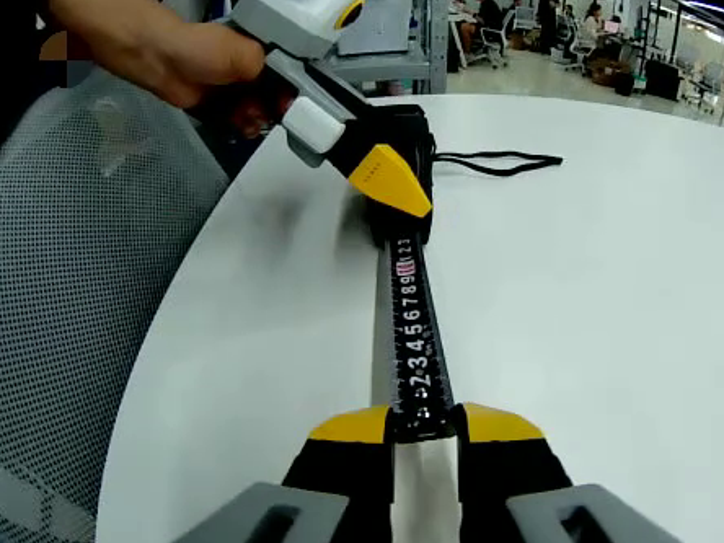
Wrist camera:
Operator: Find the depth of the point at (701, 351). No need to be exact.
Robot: Roughly 5 inches.
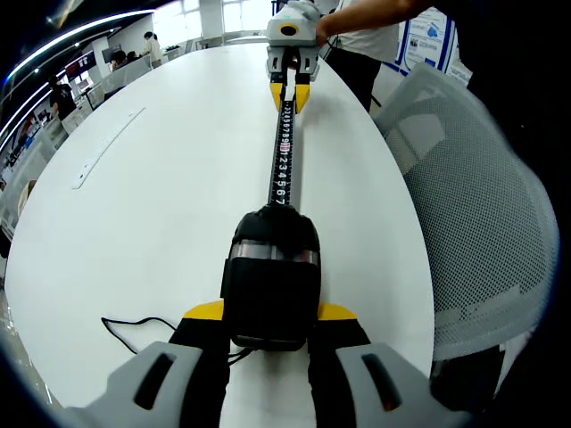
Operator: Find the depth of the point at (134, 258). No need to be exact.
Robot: Roughly 6 inches.
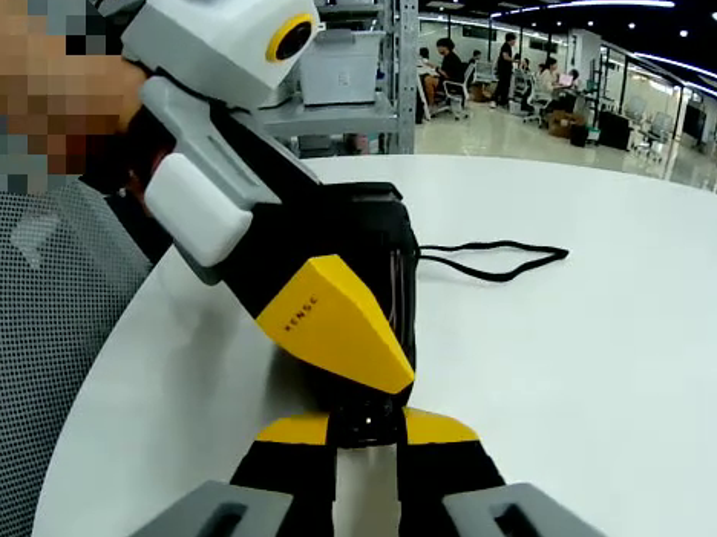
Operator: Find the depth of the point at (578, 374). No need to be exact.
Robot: Roughly 6 inches.
